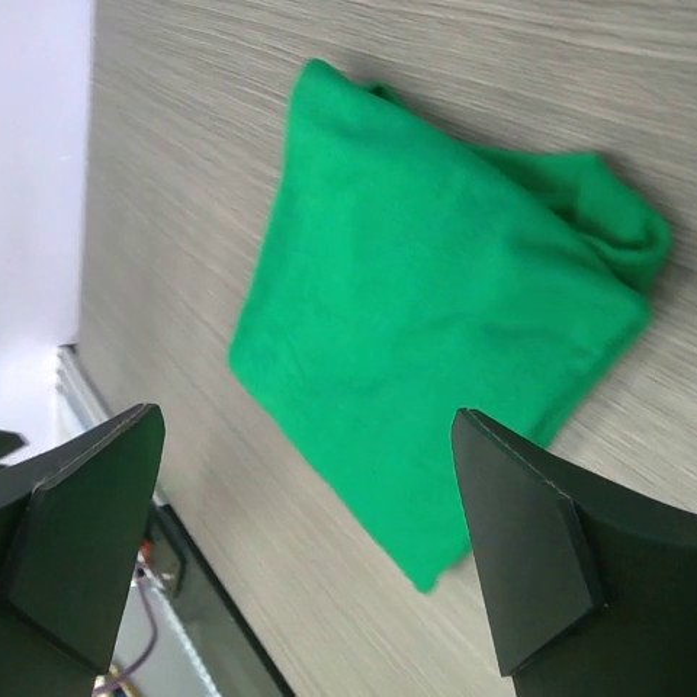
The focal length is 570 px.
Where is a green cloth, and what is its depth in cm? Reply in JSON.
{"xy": [439, 275], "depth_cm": 25.0}
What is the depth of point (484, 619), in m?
0.30
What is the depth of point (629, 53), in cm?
20.9
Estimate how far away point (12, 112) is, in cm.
64.2
